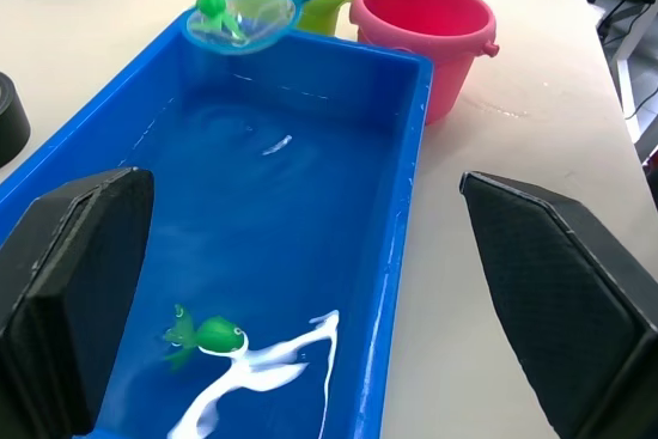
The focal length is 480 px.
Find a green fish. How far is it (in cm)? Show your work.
Pixel: (218, 337)
Edges: (165, 333), (230, 352)
Size in pixels = sqrt((230 - 165)**2 + (352 - 333)**2) = 68 px
Actual size ~ 3.2 cm
Distance from the camera = focal length * actual size / size in pixels = 480 * 3.2 / 68 = 22.6 cm
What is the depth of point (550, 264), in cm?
6.8
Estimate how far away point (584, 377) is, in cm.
6.2
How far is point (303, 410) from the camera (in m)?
0.200
